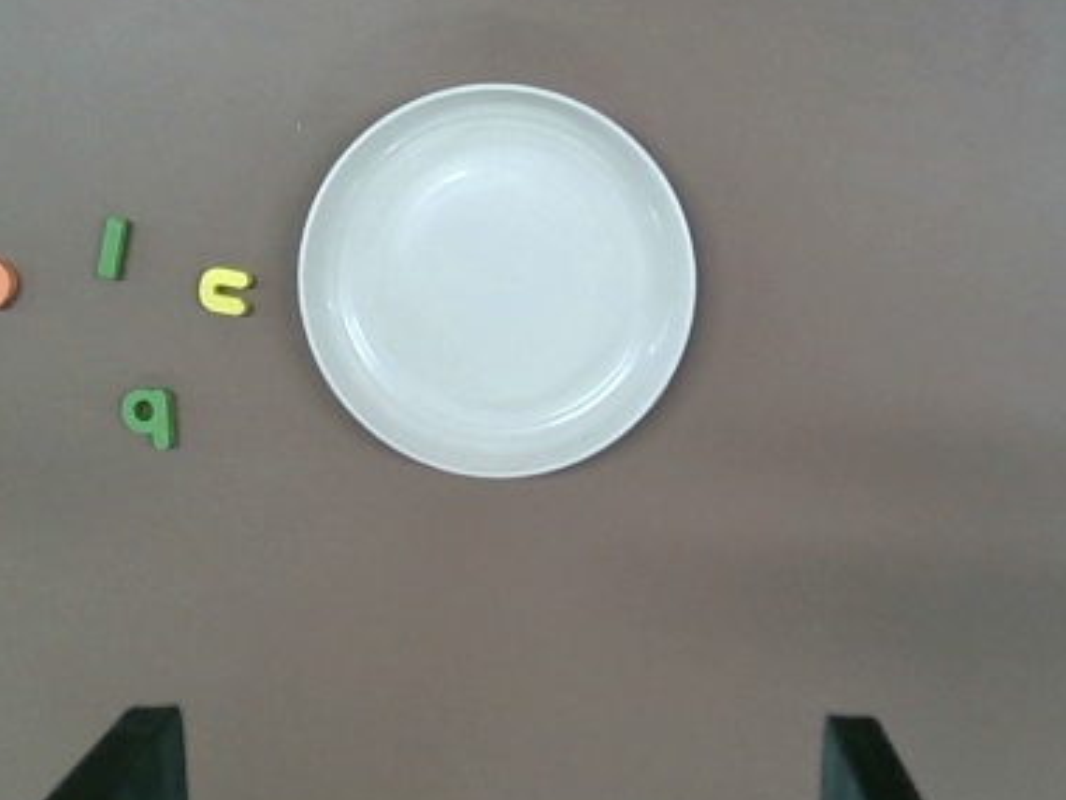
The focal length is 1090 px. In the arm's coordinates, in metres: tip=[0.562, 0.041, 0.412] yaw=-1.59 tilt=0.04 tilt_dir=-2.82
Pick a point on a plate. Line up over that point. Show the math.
Plate: at (500, 256)
Going straight down, the gripper lands at: (545, 339)
Offset right in the picture ≈ -0.022 m
Offset up in the picture ≈ 0.044 m
Picture right, in the arm's axes = (cos(yaw), sin(yaw)) = (cos(-1.59), sin(-1.59)) = (-0.019, -1.000)
Picture up, in the arm's axes = (-sin(yaw), cos(yaw)) = (1.000, -0.019)
Move = offset right × picture right + offset up × picture up = -0.022 × (-0.019, -1.000) + 0.044 × (1.000, -0.019) = (0.044, 0.021) m
Goal = tip + move = (0.562, 0.041) + (0.044, 0.021) = (0.606, 0.062) m
Length of the move = √(0.044² + 0.021²) = 0.049 m
Lined up before moving (within 0.02 m)? 0.049 ≥ 0.02, so no
